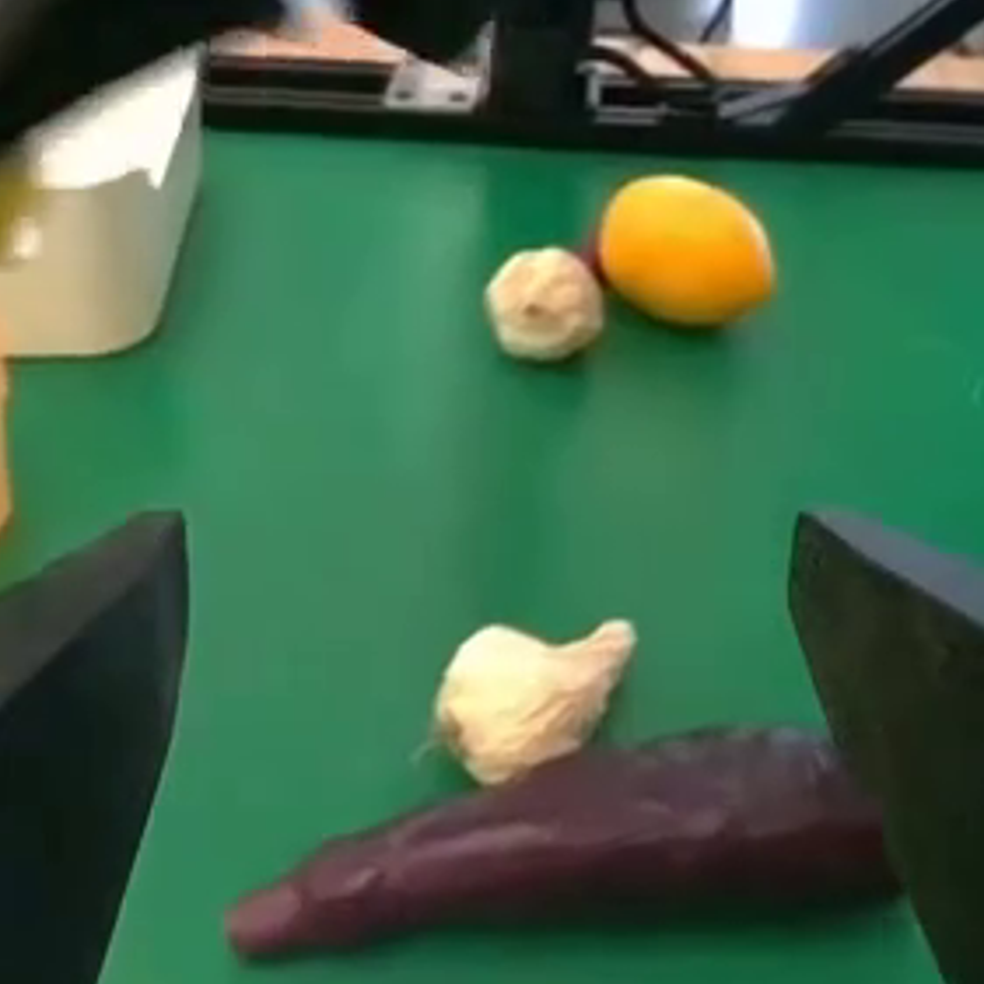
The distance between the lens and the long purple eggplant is 25.0 cm.
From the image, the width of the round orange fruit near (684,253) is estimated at 6.9 cm.
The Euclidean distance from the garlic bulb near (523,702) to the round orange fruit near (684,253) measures 23.2 cm.
